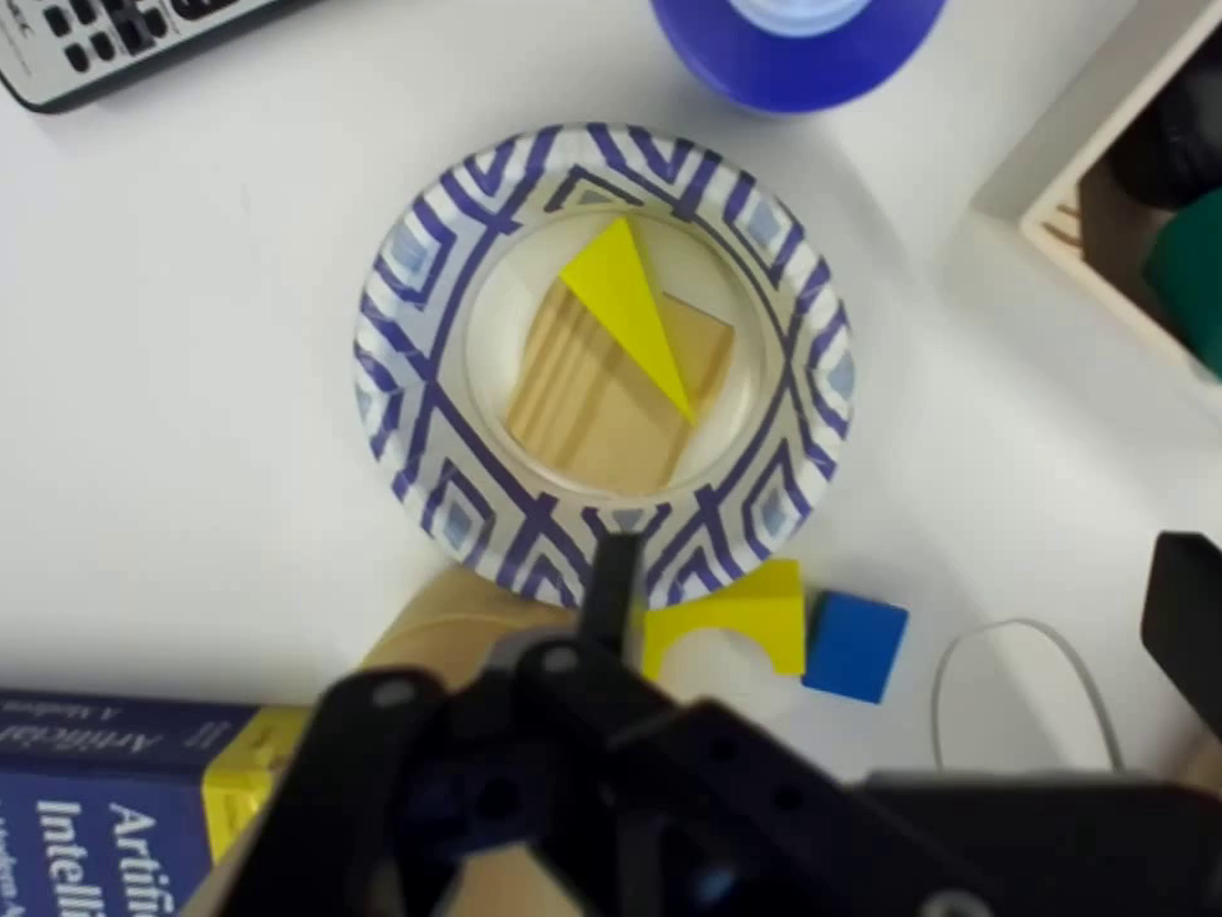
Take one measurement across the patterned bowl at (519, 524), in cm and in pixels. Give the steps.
True size ≈ 14.7 cm
Opposite edges: (357, 366), (853, 366)
Apparent size = 853 - 357 = 496 px
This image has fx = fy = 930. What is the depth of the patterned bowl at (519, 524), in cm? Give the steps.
Depth = focal length · true size / apparent size = 930 · 14.7 / 496 = 27.6 cm
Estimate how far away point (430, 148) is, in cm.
29.5
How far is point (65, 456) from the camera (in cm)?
33.4
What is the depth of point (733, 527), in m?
0.29
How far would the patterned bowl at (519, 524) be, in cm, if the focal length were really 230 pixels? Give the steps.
Depth = focal length · true size / apparent size = 230 · 14.7 / 496 = 6.8 cm
